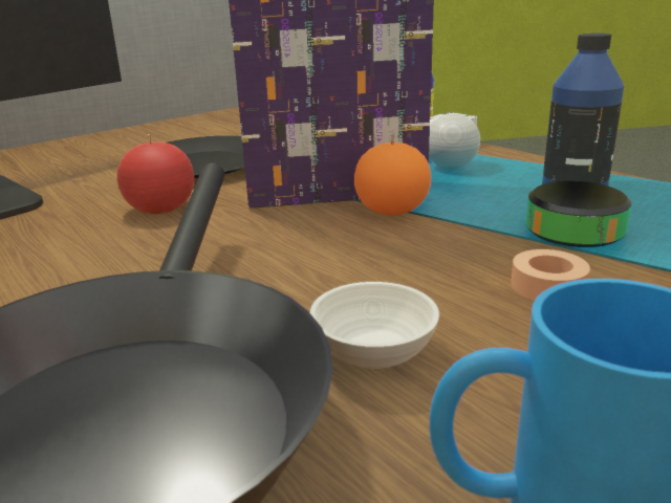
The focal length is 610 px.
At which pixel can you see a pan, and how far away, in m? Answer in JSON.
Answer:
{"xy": [105, 392], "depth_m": 0.366}

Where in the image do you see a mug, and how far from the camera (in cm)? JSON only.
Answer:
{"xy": [604, 406], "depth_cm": 20.9}

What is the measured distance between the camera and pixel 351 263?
0.53 meters

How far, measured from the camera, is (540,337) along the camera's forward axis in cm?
22.6

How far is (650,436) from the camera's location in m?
0.21

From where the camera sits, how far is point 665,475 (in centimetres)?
21.4

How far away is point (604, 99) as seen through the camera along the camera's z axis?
0.61 meters

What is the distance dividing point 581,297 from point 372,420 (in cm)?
14.0

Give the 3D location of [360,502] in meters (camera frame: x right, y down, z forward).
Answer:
(0.012, 0.119, 0.291)

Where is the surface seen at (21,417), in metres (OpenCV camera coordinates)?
(-0.183, 0.097, 0.346)

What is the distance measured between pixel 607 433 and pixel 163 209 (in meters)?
0.52

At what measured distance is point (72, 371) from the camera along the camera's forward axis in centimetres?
38.7

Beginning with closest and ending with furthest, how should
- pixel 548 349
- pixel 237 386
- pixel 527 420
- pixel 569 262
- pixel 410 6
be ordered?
pixel 548 349 → pixel 527 420 → pixel 237 386 → pixel 569 262 → pixel 410 6

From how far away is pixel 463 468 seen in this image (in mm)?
261

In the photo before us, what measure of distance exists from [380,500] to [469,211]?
0.39 metres

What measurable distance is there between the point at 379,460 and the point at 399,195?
318 millimetres

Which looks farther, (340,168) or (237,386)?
(340,168)

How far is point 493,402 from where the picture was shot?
14.04 inches

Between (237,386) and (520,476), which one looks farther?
(237,386)

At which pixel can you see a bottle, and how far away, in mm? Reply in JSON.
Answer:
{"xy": [584, 115], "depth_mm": 617}
